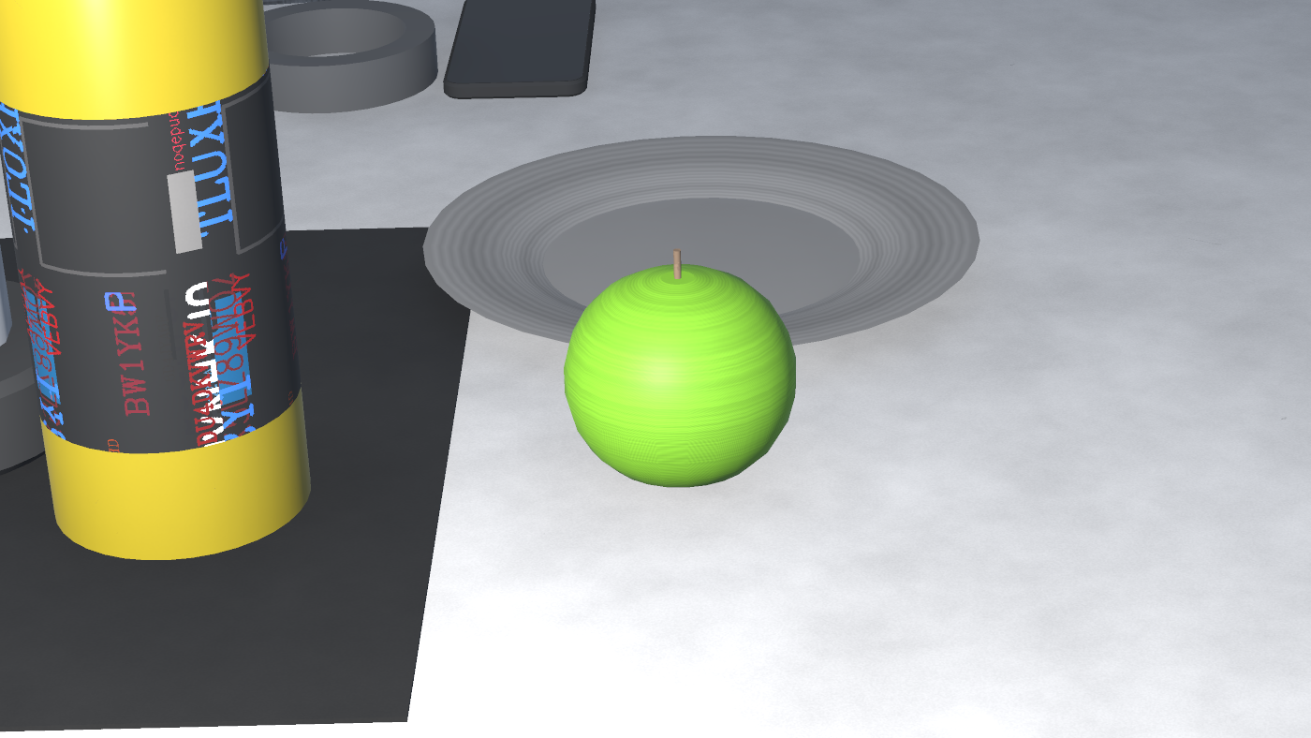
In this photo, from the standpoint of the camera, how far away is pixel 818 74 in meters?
1.260

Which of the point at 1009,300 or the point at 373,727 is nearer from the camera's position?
the point at 373,727

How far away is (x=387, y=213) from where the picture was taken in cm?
111.2

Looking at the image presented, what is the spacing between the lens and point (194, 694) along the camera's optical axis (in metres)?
0.766

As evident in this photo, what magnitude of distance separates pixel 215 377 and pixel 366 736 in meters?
0.139

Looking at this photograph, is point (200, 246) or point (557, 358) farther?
point (557, 358)

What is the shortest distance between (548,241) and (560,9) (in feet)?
1.011

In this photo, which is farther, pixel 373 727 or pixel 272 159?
pixel 272 159

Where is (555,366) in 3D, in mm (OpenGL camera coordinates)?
(-38, 1, -968)

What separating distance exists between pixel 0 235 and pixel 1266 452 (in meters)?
0.550

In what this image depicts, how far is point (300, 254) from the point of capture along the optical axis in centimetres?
106.9

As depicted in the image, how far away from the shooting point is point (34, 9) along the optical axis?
2.495 ft

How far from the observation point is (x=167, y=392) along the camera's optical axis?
81.3 cm

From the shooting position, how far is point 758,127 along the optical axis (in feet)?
3.920

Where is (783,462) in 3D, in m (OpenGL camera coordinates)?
(0.045, -0.033, -0.893)

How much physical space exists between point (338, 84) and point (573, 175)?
17.2cm

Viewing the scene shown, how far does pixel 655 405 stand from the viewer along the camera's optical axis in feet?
2.743
